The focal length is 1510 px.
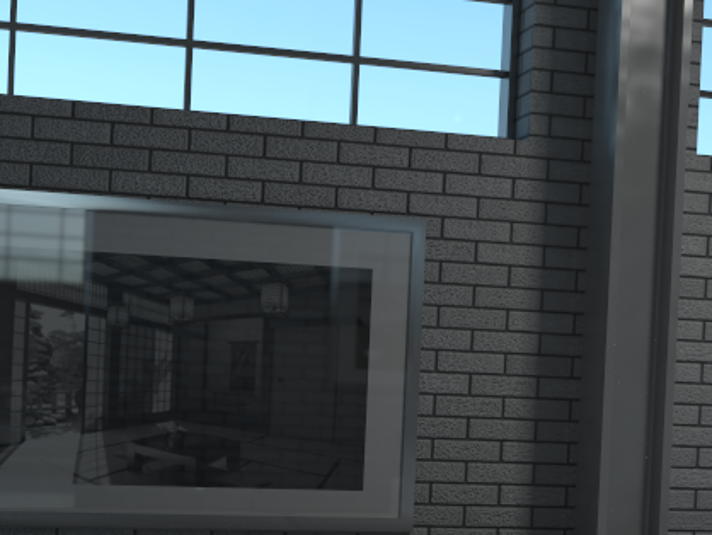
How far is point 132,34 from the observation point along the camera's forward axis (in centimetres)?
491

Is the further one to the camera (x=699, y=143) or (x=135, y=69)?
(x=699, y=143)

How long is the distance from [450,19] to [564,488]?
5.31ft

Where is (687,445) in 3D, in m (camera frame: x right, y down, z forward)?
(1.13, 0.60, 5.07)

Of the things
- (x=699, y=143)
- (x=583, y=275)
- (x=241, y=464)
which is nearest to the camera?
(x=241, y=464)

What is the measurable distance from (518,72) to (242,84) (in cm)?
93

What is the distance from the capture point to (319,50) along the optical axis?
199 inches

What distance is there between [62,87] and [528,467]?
6.34ft

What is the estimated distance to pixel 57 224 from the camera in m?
4.63

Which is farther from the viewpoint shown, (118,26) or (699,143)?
(699,143)

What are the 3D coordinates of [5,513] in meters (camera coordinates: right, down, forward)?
(-1.06, 0.74, 4.54)

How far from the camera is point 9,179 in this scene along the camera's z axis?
4623mm

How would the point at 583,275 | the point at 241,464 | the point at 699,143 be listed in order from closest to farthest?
the point at 241,464, the point at 583,275, the point at 699,143

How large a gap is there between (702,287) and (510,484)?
952 millimetres

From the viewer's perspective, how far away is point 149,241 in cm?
469

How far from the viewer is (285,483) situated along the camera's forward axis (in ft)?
15.5

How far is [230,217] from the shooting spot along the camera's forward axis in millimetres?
4748

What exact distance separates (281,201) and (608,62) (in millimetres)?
1129

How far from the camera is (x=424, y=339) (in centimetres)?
489

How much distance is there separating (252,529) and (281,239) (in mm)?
914

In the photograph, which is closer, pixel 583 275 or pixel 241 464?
pixel 241 464

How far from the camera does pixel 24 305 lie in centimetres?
459

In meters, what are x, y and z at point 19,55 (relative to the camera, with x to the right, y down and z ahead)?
(-1.05, -0.66, 4.85)
